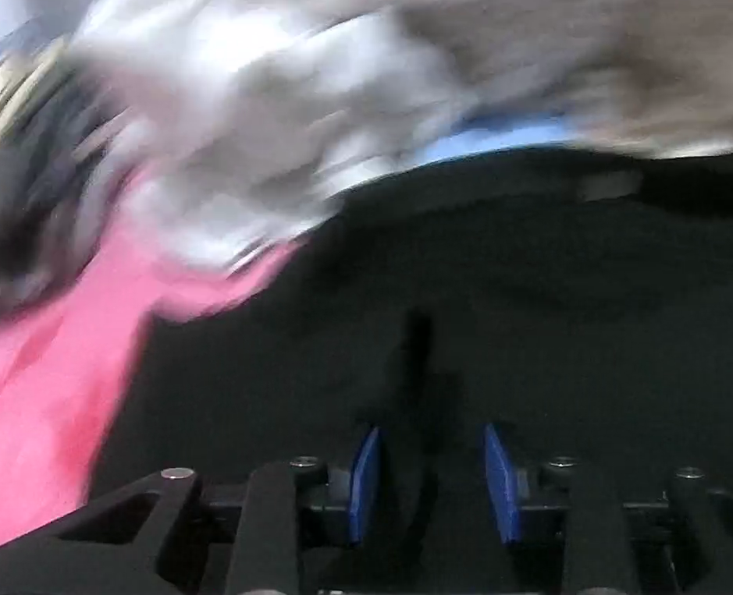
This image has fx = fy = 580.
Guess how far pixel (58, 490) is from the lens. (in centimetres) 23.2 cm or so.
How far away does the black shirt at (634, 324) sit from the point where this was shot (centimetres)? Close to 14.9 cm.
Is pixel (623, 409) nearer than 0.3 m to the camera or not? Yes
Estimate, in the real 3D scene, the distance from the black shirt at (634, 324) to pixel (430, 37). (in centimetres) 15.4 cm or so.
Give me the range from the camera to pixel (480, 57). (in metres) Depth: 0.233 m.
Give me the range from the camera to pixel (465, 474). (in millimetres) 141 mm, roughly.
